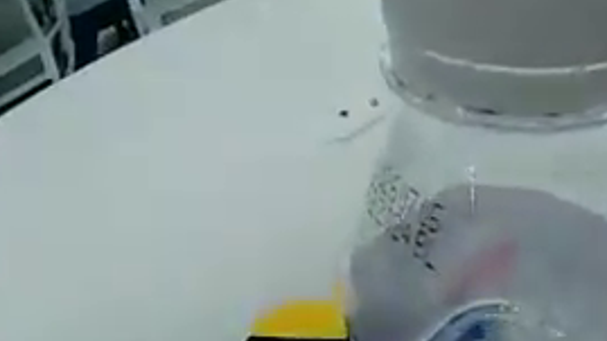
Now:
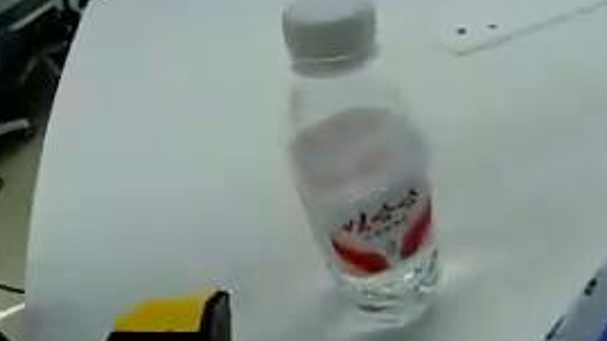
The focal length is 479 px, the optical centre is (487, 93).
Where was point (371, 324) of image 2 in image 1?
out of view
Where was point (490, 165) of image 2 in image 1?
hidden
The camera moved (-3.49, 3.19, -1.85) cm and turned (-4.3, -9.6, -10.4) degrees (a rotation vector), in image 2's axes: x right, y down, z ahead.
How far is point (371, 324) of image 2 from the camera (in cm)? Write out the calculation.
Match in image 1: out of view, so can't triangulate
Depth by eye: about 23.9 cm
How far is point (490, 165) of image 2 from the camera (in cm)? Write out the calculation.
Match in image 1: hidden, so can't triangulate
Depth by eye: about 34.4 cm
